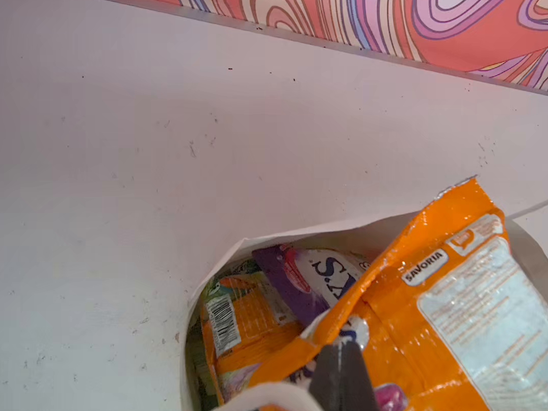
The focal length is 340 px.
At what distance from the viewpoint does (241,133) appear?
47.2 cm

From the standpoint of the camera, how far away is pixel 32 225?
38.8 cm

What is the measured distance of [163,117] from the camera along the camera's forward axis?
0.456m

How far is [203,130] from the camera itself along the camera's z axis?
0.460 m

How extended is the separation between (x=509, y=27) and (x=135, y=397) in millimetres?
771

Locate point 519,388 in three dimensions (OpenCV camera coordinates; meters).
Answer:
(0.086, 0.060, 0.112)

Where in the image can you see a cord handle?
(264, 394)

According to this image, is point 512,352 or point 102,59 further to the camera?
point 102,59

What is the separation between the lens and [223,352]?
22.6 cm

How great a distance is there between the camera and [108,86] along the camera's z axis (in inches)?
17.88

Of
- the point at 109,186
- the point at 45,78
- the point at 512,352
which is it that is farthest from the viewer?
the point at 45,78

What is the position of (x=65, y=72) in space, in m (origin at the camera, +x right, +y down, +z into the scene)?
(-0.243, -0.151, 0.448)

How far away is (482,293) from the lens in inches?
4.89

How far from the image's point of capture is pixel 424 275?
0.135 metres

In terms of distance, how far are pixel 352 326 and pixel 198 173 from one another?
0.338 metres

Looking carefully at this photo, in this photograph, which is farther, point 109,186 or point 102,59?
point 102,59

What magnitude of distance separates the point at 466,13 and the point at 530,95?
0.915 ft

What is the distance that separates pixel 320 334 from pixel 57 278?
32.8cm
